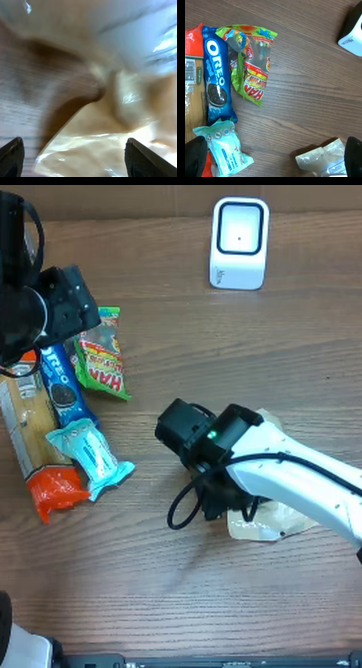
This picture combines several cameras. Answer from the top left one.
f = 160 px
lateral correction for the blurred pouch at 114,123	right
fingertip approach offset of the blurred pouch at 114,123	3.6 cm
